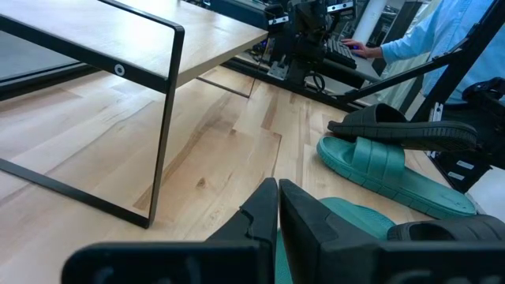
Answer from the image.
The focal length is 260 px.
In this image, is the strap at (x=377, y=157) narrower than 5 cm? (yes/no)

No

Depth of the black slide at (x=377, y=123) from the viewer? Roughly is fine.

44 cm

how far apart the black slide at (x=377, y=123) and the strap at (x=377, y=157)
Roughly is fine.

6 cm

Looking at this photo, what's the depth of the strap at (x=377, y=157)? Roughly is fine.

42 cm

